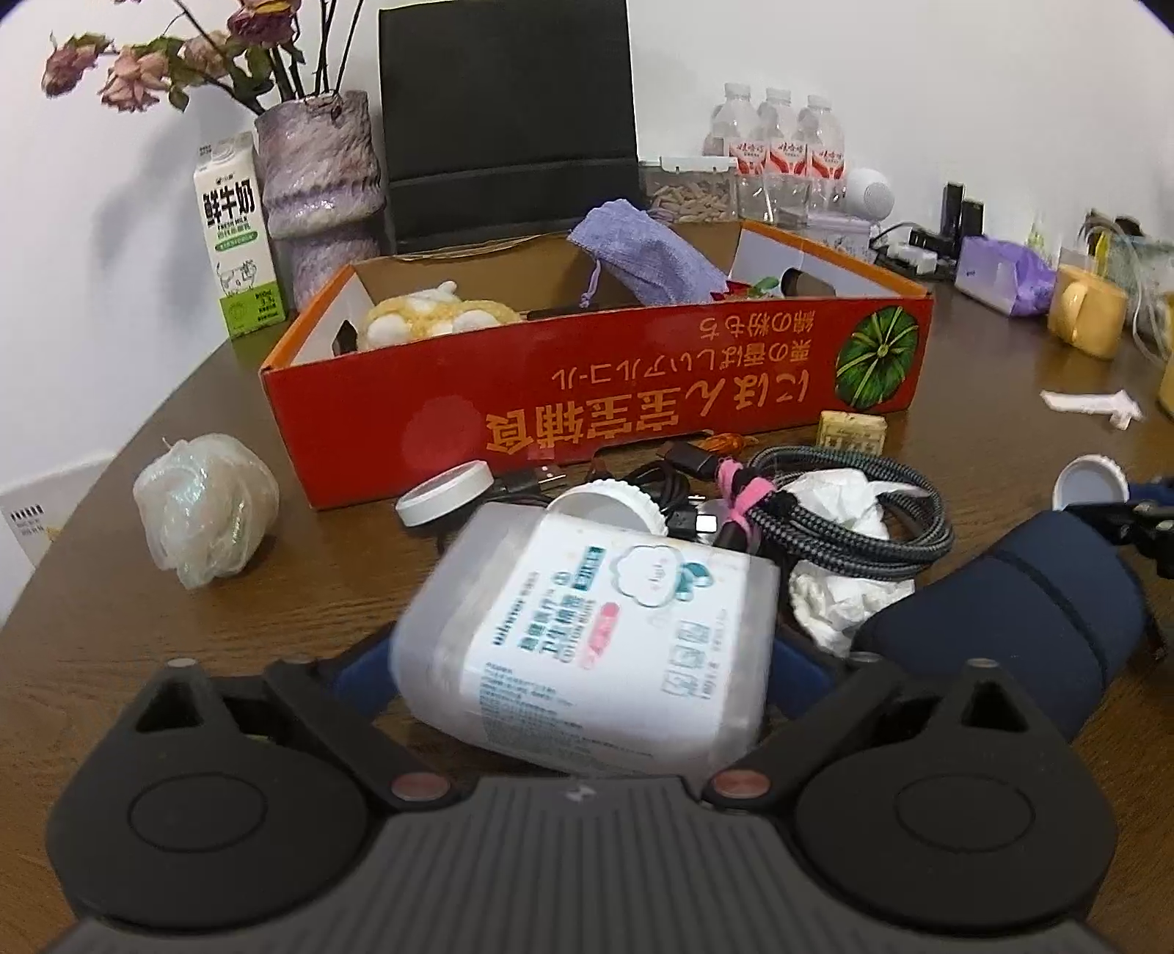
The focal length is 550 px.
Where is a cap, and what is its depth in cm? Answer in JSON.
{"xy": [467, 481], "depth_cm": 20.3}
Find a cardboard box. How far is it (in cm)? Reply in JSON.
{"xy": [368, 425], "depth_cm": 21.2}
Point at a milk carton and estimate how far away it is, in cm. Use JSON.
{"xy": [234, 233], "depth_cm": 46.1}
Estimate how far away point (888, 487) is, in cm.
18.6
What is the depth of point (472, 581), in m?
0.127
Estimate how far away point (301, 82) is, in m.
0.387
